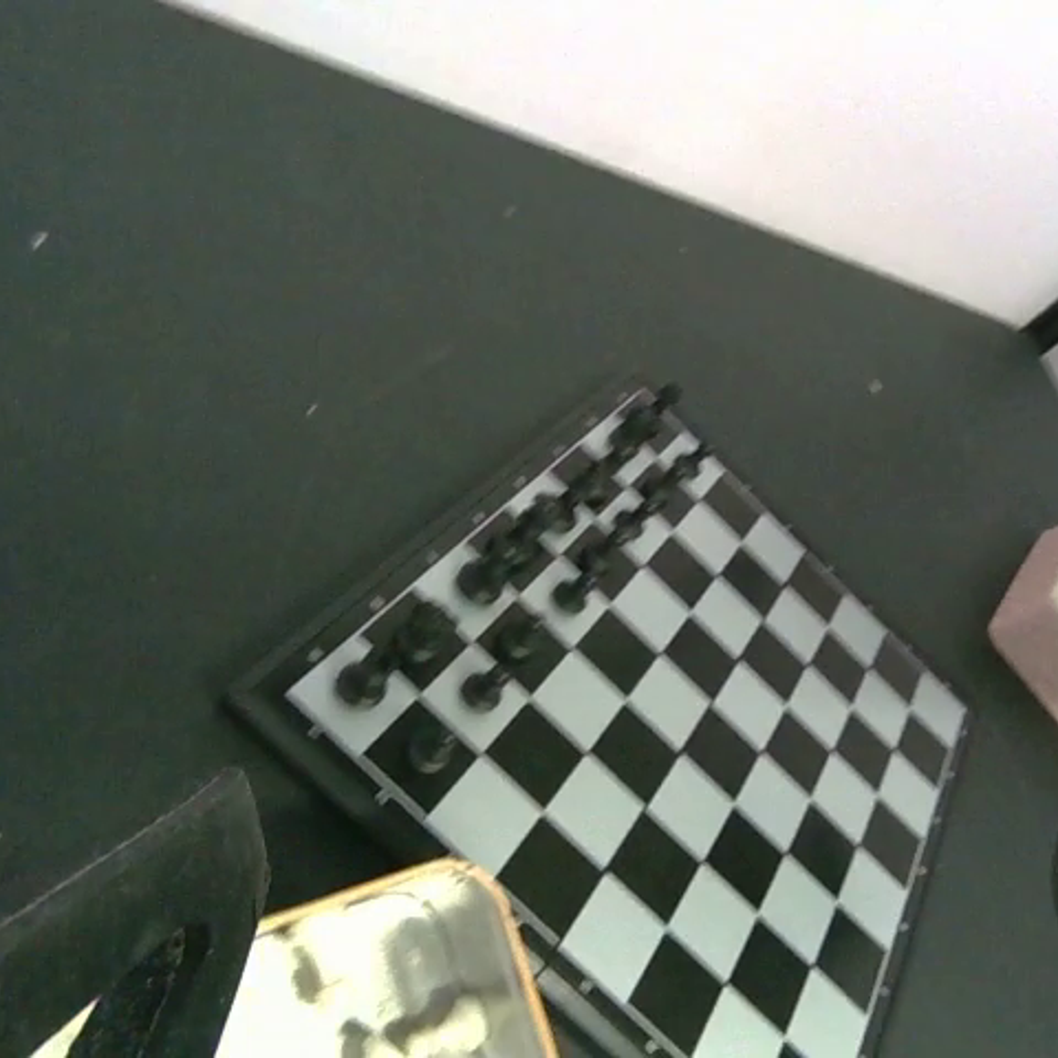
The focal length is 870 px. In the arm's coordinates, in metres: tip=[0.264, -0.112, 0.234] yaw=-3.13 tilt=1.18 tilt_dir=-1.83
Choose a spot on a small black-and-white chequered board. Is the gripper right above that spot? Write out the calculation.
Small black-and-white chequered board: pixel (699, 794)
Going straight down, the gripper lands at: (240, 1042)
Error right in the picture ≈ 0.152 m
Error up in the picture ≈ 0.102 m
Picture right, in the arm's axes = (cos(yaw), sin(yaw)) = (cos(-3.13), sin(-3.13)) = (-1.000, -0.012)
Picture up, in the arm's axes = (-sin(yaw), cos(yaw)) = (0.012, -1.000)
Move = error right × picture right + error up × picture up = 0.152 × (-1.000, -0.012) + 0.102 × (0.012, -1.000) = (-0.151, -0.104) m
Target = tip + move = (0.264, -0.112) + (-0.151, -0.104) = (0.113, -0.216) m
Distance to move = √((-0.151)² + (-0.104)²) = 0.183 m
Lined up (within 0.02 m)? 0.183 ≥ 0.02, so no
